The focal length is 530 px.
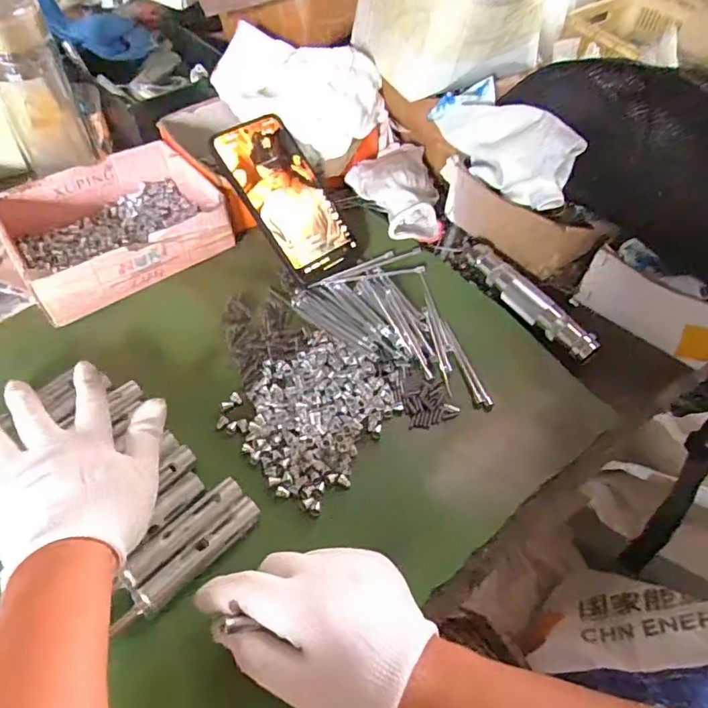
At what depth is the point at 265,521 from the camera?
355 mm

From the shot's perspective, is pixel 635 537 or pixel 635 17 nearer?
pixel 635 537

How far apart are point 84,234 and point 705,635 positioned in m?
0.660

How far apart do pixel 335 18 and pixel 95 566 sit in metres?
0.530

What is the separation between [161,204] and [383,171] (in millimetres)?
226

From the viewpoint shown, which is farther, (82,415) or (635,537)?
(635,537)

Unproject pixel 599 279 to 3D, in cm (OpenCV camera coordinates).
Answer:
(21.1, -6.4, 45.8)

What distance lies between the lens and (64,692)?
23.4cm

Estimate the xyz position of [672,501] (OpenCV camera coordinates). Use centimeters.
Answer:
(30.4, 14.1, 50.8)

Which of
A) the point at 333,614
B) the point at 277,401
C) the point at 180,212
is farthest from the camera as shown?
the point at 180,212

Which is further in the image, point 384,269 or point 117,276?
point 384,269

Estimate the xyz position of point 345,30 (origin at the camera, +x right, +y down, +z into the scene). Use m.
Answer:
(-0.009, -0.329, 0.540)

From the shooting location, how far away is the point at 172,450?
0.373 metres

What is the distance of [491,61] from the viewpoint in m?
0.473

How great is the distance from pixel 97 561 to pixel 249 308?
0.240 m

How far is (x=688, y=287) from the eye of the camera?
16.59 inches

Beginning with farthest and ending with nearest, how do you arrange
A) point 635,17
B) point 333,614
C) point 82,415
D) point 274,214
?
point 635,17 → point 274,214 → point 82,415 → point 333,614

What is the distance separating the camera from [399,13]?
18.29 inches

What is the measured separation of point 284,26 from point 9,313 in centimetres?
39.1

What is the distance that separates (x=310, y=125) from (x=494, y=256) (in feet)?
0.710

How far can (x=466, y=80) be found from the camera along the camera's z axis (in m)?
0.477

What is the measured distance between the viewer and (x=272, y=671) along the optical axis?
266 millimetres

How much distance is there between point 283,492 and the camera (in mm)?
367
